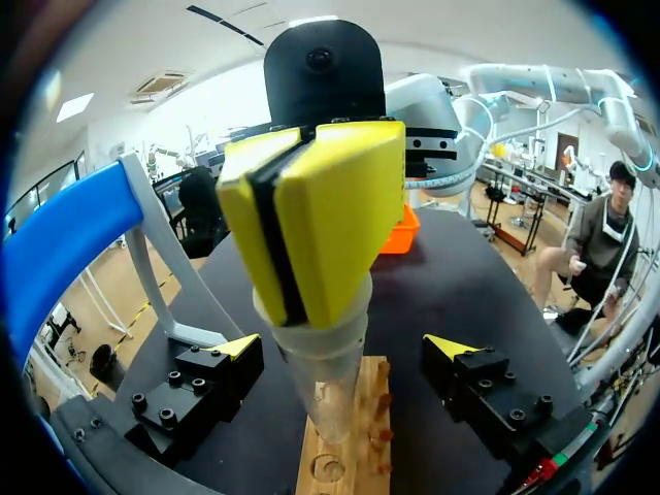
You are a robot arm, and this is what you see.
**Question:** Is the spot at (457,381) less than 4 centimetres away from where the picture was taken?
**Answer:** Nope.

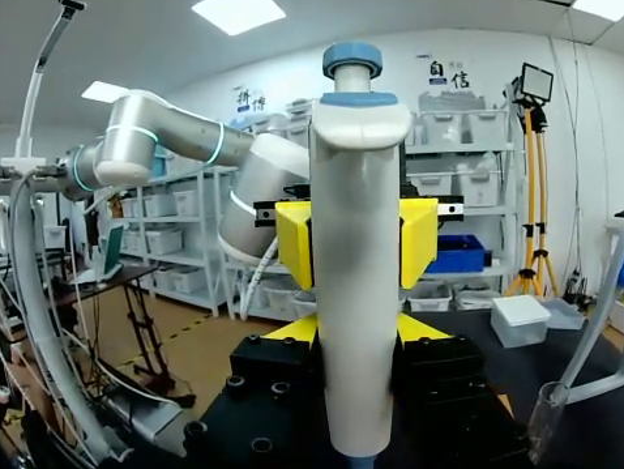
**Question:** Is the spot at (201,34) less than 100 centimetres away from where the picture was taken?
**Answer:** Nope.

